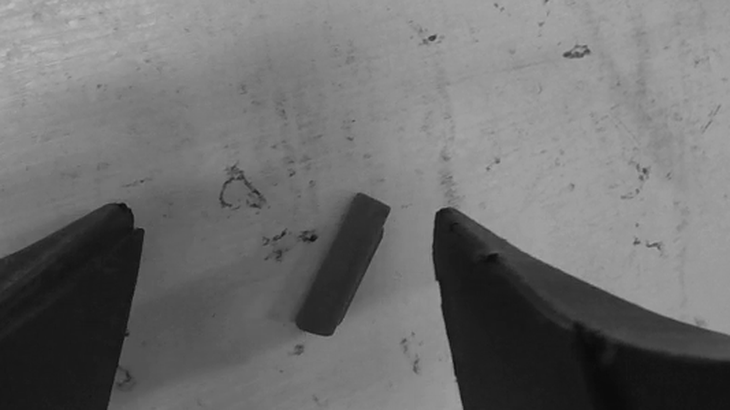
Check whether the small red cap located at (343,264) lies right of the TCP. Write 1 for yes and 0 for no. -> 1
